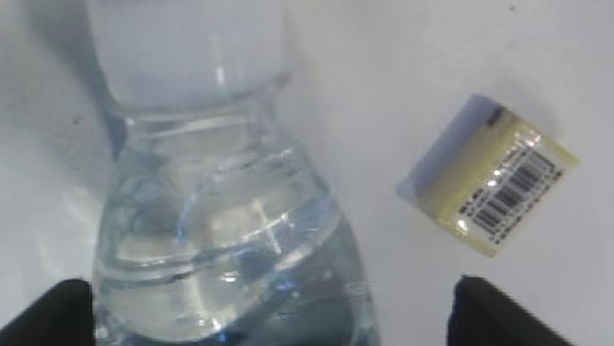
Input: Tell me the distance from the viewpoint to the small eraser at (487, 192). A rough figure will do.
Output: 153mm.
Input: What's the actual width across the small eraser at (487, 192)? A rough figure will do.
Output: 31mm.
